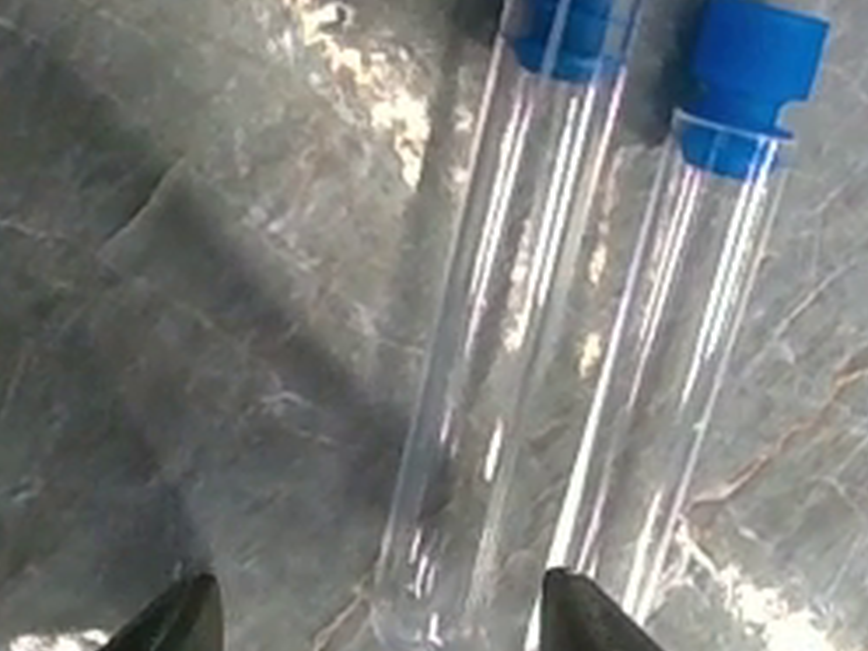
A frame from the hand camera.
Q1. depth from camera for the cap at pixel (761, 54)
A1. 134 mm

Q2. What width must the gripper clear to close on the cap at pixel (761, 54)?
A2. 10 mm

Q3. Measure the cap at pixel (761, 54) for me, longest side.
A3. 16 mm

